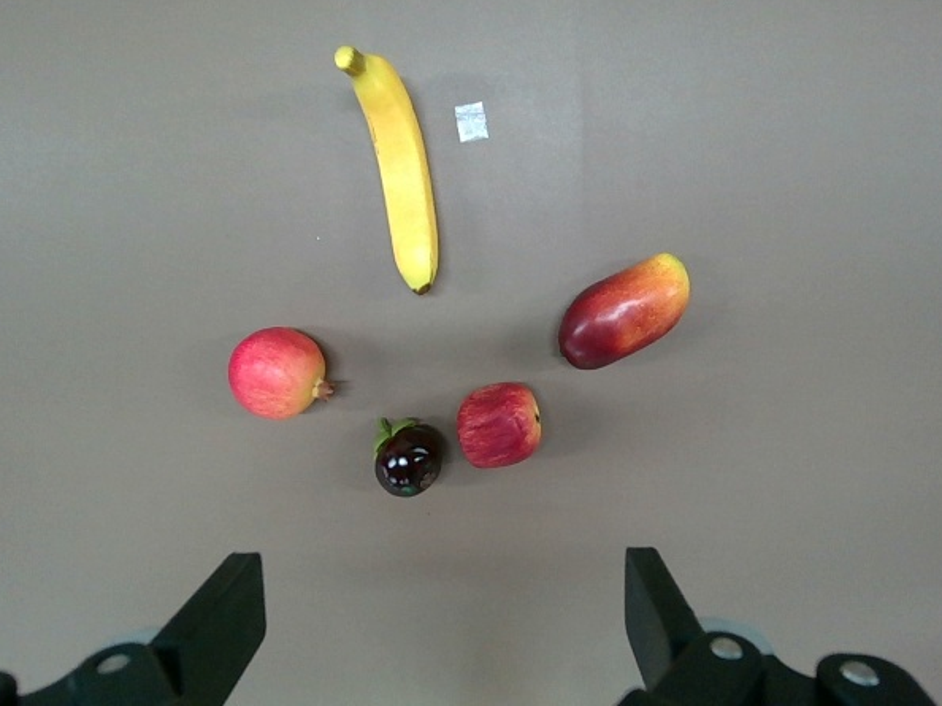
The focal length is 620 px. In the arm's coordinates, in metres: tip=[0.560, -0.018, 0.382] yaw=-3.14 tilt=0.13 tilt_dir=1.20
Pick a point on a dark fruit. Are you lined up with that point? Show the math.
Dark fruit: pixel (409, 445)
Going straight down, the gripper lands at: (496, 312)
Error right in the image: about -0.073 m
Error up in the image: about -0.106 m
Image right, in the arm's axes = (cos(yaw), sin(yaw)) = (cos(-3.14), sin(-3.14)) = (-1.000, -0.002)
Image up, in the arm's axes = (-sin(yaw), cos(yaw)) = (0.002, -1.000)
Move = error right * image right + error up * image up = -0.073 * (-1.000, -0.002) + (-0.106) * (0.002, -1.000) = (0.073, 0.106) m
Goal = tip + move = (0.560, -0.018) + (0.073, 0.106) = (0.633, 0.088) m
Distance to move = sqrt(0.073^2 + 0.106^2) = 0.129 m
Lined up (within 0.02 m)? 0.129 >= 0.02, so no
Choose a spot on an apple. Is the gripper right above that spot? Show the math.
Apple: pixel (498, 416)
Going straight down, the gripper lands at: (496, 312)
Error right in the image: about 0.003 m
Error up in the image: about -0.075 m
Image right, in the arm's axes = (cos(yaw), sin(yaw)) = (cos(-3.14), sin(-3.14)) = (-1.000, -0.002)
Image up, in the arm's axes = (-sin(yaw), cos(yaw)) = (0.002, -1.000)
Move = error right * image right + error up * image up = 0.003 * (-1.000, -0.002) + (-0.075) * (0.002, -1.000) = (-0.003, 0.075) m
Goal = tip + move = (0.560, -0.018) + (-0.003, 0.075) = (0.557, 0.057) m
Distance to move = sqrt((-0.003)^2 + 0.075^2) = 0.075 m
Lined up (within 0.02 m)? 0.075 >= 0.02, so no
